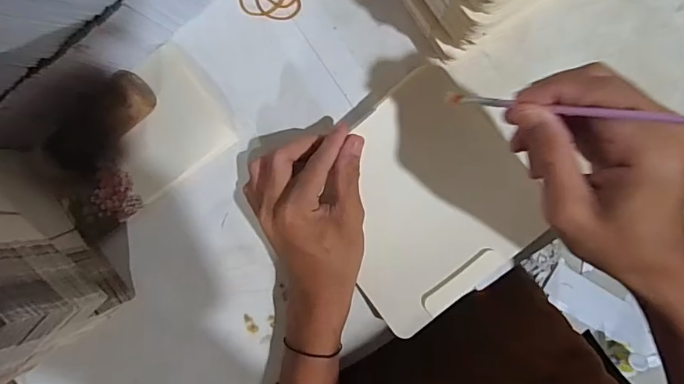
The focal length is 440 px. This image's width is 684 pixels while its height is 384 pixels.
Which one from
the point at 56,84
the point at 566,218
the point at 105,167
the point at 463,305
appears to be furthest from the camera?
the point at 463,305

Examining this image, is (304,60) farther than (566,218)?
Yes

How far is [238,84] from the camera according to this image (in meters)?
0.390

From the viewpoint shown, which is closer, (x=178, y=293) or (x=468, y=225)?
(x=468, y=225)

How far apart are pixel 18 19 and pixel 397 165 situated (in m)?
0.281

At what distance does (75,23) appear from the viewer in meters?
0.315

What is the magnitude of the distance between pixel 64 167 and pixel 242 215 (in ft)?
0.526

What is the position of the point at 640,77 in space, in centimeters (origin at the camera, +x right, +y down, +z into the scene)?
(24.2, -9.2, 35.9)

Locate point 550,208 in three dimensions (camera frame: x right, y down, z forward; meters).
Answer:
(0.115, 0.009, 0.244)

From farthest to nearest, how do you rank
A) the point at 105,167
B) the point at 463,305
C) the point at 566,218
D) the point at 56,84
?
1. the point at 463,305
2. the point at 105,167
3. the point at 56,84
4. the point at 566,218

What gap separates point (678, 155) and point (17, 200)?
444 millimetres

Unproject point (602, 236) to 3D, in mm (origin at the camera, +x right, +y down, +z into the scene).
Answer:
(138, 23, 235)

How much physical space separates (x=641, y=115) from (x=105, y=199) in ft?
1.322

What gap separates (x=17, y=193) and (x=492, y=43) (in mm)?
405

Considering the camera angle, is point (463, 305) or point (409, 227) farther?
point (463, 305)

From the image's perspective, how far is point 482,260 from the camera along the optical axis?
36.1 cm

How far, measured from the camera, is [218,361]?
1.338 ft

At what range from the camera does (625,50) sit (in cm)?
36.0

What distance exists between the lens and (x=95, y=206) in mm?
399

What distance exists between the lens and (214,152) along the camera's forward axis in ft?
1.298

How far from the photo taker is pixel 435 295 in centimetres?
36.3

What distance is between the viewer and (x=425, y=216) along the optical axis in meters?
0.369

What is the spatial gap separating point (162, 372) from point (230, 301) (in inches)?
3.79
